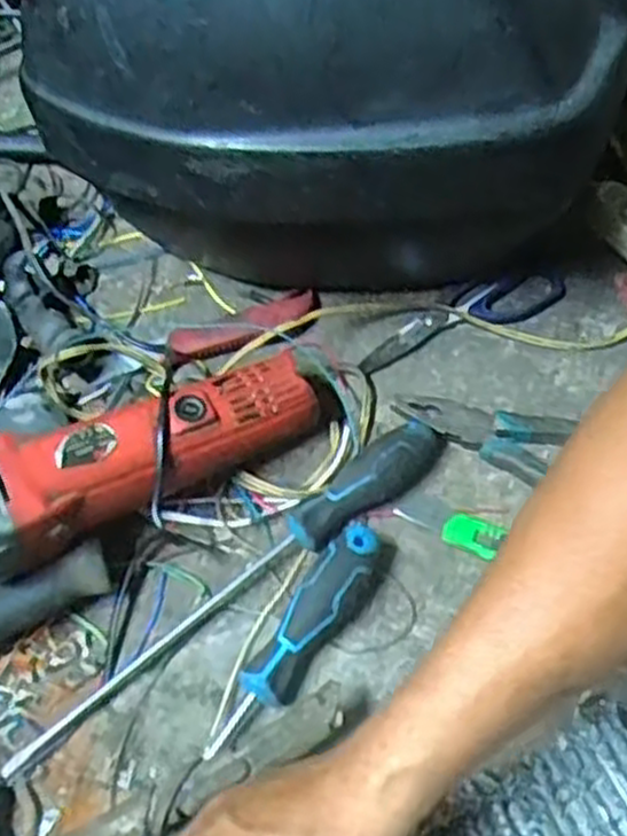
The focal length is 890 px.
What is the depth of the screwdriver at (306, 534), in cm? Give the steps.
Edges: (5, 782), (421, 424)
True span across the line of sight ≈ 33.1 cm
Span in pixels = √((421 - 5)² + (782 - 424)²) = 549 px
Distance = focal length × true span / span in pixels = 890 × 33.1 / 549 = 53.7 cm
